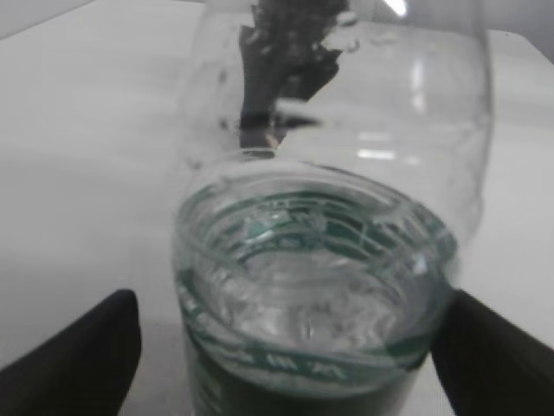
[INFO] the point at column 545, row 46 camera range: 564 mm
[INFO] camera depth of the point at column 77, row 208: 250 mm
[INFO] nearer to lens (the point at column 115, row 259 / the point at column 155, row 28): the point at column 115, row 259
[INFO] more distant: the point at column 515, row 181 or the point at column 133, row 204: the point at column 515, row 181
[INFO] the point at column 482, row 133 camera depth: 345 mm
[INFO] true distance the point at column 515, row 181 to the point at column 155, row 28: 423 mm
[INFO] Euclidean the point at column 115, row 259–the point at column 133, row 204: 45 mm
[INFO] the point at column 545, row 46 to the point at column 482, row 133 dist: 322 mm
